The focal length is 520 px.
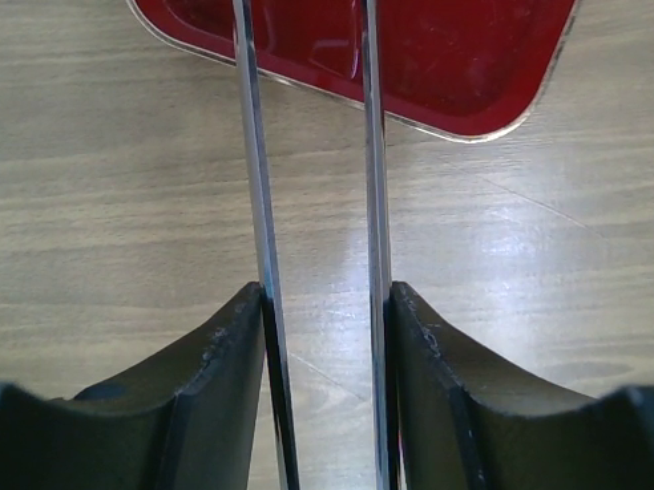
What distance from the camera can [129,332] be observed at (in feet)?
0.818

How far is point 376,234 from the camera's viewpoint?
0.233 m

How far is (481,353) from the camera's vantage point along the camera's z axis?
0.307ft

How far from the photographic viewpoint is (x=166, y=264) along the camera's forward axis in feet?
0.783

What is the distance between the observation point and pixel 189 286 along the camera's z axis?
242 mm

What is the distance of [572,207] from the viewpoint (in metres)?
0.231

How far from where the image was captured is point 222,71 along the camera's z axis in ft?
0.699

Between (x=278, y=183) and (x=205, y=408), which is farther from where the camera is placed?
(x=278, y=183)

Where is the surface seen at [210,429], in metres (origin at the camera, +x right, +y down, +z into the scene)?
(-0.018, 0.029, 0.083)

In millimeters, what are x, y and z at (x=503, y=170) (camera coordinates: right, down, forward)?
(77, -33, 226)

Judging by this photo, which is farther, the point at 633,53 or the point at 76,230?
the point at 76,230

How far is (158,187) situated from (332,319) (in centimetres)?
9.9

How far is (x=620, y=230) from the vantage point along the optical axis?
234mm

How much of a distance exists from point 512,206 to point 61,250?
0.672 feet

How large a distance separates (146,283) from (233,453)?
0.156 meters

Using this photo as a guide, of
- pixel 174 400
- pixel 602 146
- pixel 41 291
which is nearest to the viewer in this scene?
pixel 174 400

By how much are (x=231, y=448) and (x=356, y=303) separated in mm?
149

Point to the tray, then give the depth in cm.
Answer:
(488, 29), 20.5 cm
